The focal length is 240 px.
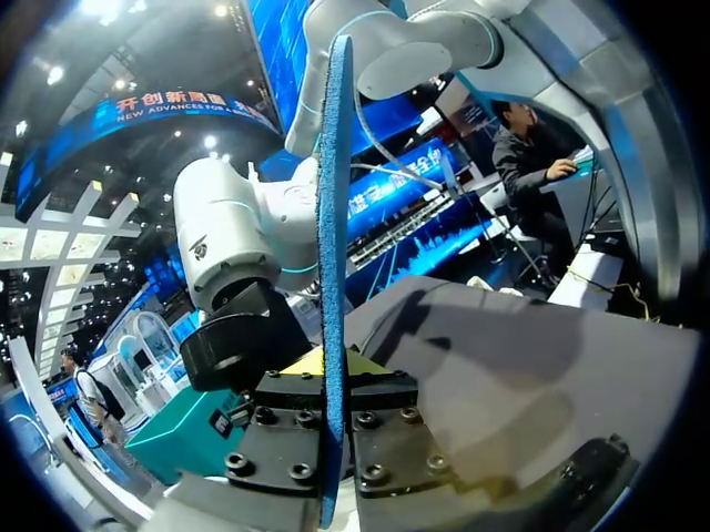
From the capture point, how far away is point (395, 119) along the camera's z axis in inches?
83.88

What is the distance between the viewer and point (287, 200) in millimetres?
273

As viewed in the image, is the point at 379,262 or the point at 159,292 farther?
the point at 159,292

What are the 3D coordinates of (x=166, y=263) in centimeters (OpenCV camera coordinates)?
(-516.1, -5.6, 529.6)

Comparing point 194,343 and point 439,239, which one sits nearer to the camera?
point 194,343

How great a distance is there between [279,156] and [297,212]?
216.5 cm

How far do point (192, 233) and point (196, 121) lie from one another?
15.707 feet

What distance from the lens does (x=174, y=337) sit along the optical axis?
14.294 ft

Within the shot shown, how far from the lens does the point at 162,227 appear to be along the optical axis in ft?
17.11

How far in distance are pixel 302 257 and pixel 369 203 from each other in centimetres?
196.9

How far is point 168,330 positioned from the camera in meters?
4.27

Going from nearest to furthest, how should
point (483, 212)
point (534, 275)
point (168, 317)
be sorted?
point (534, 275), point (483, 212), point (168, 317)

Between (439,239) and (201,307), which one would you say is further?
(439,239)

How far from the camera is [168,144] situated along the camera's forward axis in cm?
312.1

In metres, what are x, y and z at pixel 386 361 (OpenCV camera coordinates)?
(0.077, 0.188, 0.426)

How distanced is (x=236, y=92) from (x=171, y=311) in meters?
5.74

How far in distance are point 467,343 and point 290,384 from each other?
33.1 cm

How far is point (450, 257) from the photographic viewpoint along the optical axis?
7.196 ft

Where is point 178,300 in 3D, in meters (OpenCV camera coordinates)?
(-4.669, 0.989, 5.224)

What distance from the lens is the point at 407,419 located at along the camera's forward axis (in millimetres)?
62

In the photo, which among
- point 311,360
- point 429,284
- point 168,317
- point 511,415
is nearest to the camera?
point 311,360

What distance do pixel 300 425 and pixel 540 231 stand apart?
146.4cm

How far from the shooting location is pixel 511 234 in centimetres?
127.0
